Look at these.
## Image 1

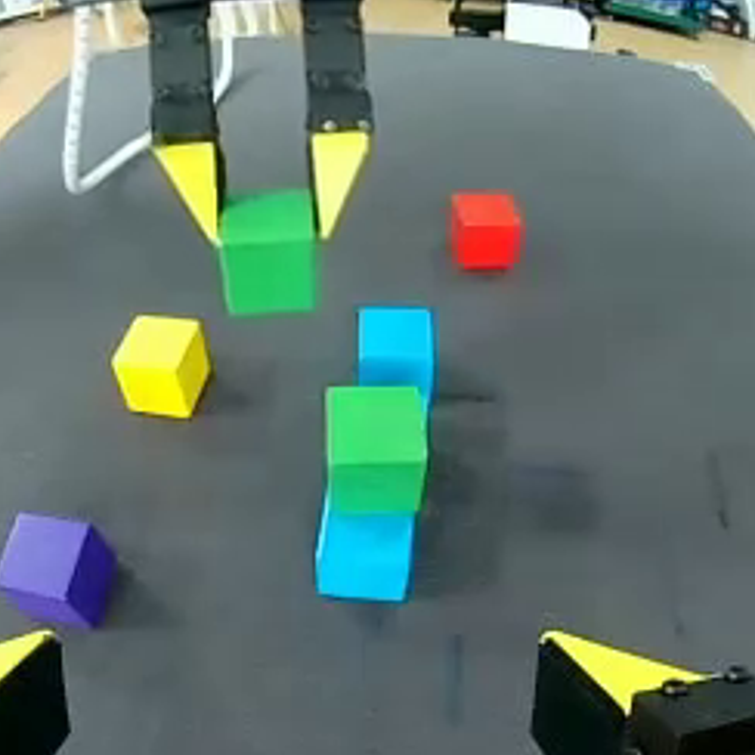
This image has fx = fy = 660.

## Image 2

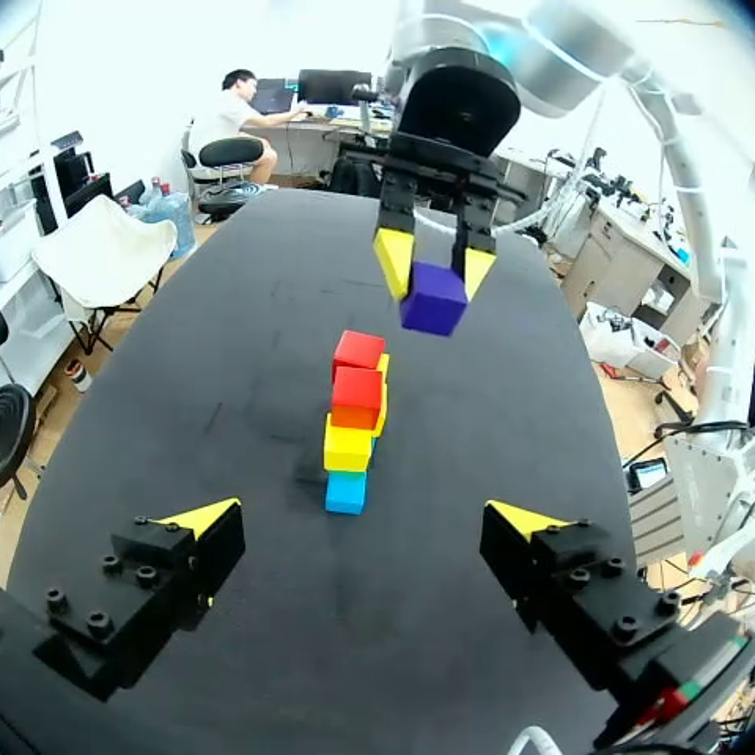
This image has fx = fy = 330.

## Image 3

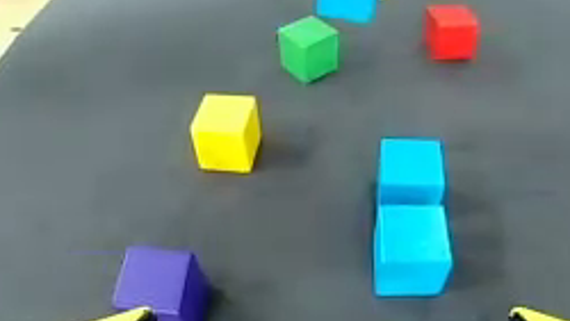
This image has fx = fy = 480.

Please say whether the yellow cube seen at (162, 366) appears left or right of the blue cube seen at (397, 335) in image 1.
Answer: left
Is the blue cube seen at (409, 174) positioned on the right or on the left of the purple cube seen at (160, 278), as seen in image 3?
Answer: right
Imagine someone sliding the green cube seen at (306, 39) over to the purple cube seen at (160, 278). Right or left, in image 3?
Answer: left
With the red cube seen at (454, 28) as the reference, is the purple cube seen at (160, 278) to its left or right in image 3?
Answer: left
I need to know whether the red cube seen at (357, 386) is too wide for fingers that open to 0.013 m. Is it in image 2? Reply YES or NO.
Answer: YES
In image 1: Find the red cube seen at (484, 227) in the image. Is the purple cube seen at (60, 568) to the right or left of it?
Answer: left
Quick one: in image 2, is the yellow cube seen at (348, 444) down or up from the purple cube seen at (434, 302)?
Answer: down
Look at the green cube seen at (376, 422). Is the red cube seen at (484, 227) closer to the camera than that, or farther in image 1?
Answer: farther
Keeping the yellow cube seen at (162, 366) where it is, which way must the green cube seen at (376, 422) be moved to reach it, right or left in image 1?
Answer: left
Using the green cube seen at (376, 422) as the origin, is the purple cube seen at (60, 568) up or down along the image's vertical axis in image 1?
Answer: down
